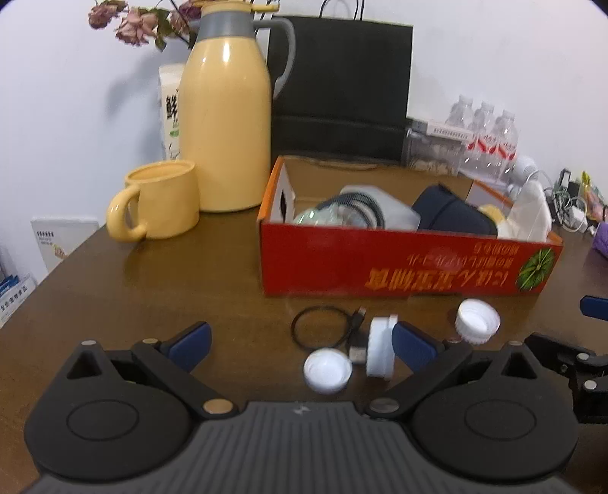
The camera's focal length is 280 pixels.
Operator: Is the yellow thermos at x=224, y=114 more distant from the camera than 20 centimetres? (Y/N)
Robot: Y
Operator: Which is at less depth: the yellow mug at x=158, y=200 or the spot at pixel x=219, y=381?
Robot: The spot at pixel x=219, y=381
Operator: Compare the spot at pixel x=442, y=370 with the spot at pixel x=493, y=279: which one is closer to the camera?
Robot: The spot at pixel x=442, y=370
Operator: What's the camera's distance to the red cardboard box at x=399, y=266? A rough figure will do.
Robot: 22 centimetres
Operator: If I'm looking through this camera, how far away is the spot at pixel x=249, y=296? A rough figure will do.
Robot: 24 centimetres
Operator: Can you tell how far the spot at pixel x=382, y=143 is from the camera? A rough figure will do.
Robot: 47 centimetres
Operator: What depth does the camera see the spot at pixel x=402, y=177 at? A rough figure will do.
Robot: 41 centimetres
